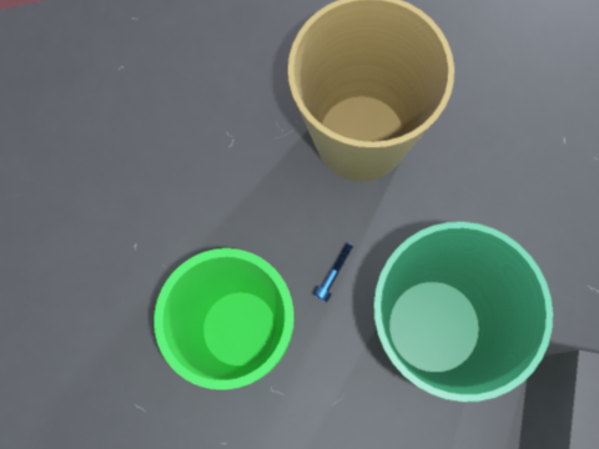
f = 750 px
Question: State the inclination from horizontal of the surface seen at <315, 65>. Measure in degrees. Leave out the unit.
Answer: 83

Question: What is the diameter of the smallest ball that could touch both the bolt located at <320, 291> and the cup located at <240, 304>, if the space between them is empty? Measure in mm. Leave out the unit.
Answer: 22

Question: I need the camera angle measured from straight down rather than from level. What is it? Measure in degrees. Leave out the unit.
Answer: 13

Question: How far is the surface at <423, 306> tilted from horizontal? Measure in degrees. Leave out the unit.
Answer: 0

